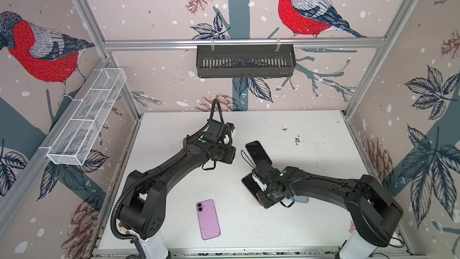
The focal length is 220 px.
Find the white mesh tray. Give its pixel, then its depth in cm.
(70, 147), 71.1 cm
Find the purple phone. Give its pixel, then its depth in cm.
(208, 225), 85.5 cm
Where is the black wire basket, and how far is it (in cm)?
(211, 62), 95.8 cm
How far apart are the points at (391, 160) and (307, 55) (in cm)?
58.0
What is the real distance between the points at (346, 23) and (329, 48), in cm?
11.5
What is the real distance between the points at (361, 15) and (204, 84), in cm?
73.6
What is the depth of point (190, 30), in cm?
93.2
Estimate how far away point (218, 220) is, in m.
0.867
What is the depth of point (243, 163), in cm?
82.9
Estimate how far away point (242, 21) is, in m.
0.911
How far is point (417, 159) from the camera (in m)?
0.787
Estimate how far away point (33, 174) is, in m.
0.593
